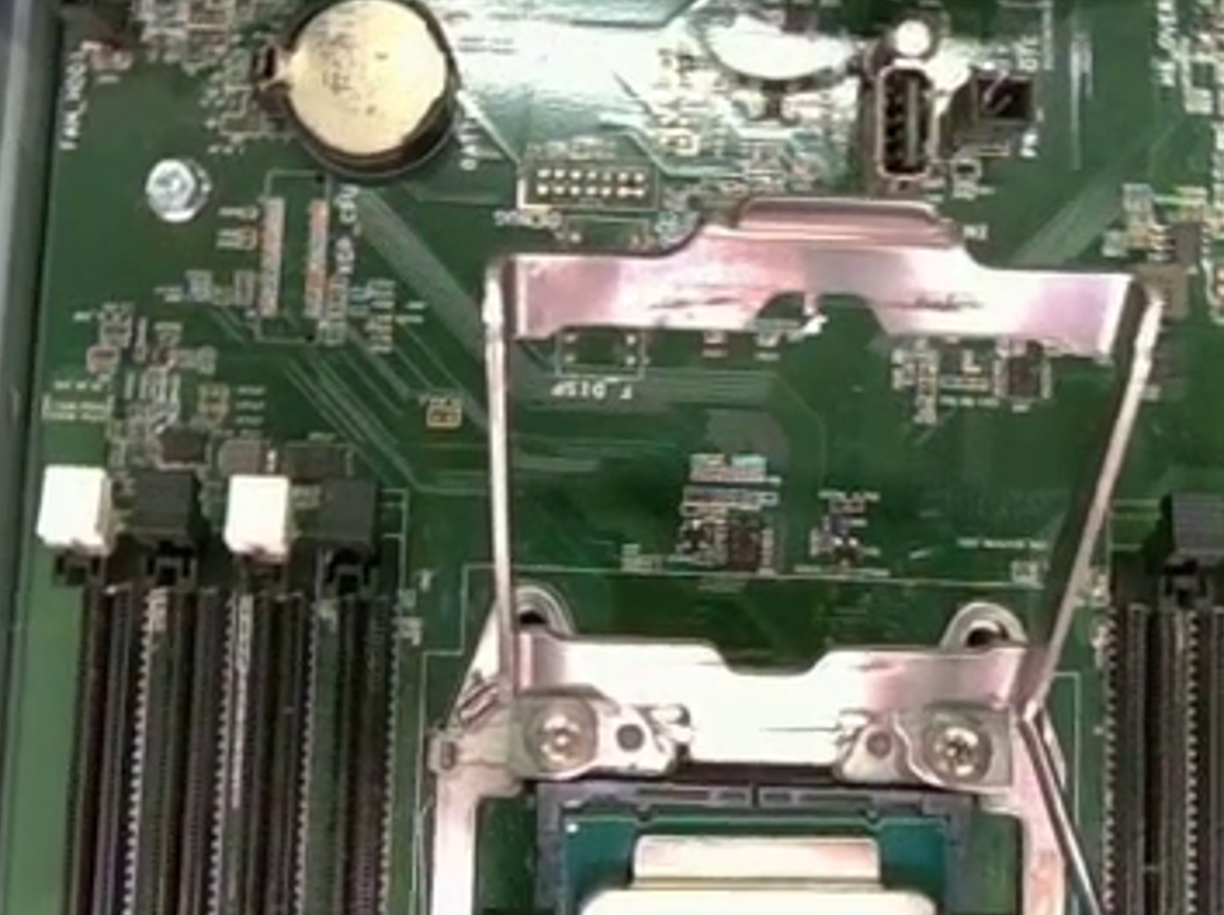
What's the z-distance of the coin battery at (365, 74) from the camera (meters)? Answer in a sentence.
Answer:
The camera is separated from the coin battery at (365, 74) by 0.169 m.
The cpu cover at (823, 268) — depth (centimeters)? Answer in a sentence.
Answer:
The distance from the camera to the cpu cover at (823, 268) is 16.6 cm.
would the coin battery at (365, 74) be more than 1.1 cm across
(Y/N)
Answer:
Y.
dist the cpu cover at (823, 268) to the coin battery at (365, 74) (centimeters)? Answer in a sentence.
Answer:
Between the cpu cover at (823, 268) and the coin battery at (365, 74), the distance is 6.1 cm.
